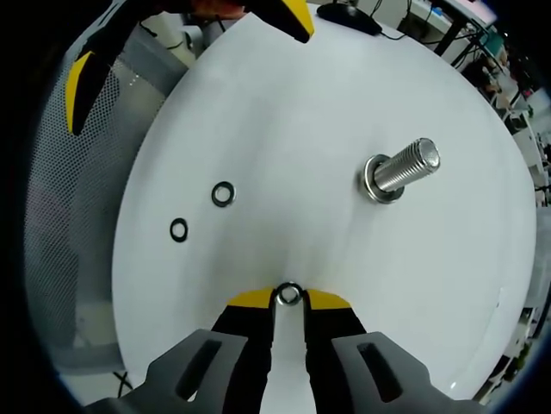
Operator: For the spot at pixel <248, 172> and the spot at pixel <433, 166>, how much farther from the camera is the first, in meters? Reply in plain English.
Robot: Estimated 0.069 meters.
Operator: what depth is the spot at pixel <373, 101> at
Give it in meters. Reply in plain English.
Robot: The camera is 0.140 meters from the spot at pixel <373, 101>.
Operator: What depth does the camera see the spot at pixel <344, 116> at, in meters? Reply in plain English.
Robot: Roughly 0.138 meters from the viewpoint.
Operator: Tell me the distance from the viewpoint to the spot at pixel <225, 245>. Give it in meters. Reply in plain English.
Robot: The depth is 0.127 meters.
Operator: The spot at pixel <273, 185> to the spot at pixel <344, 116>, how far, in meters? Reply in plain English.
Robot: I get 0.088 meters.
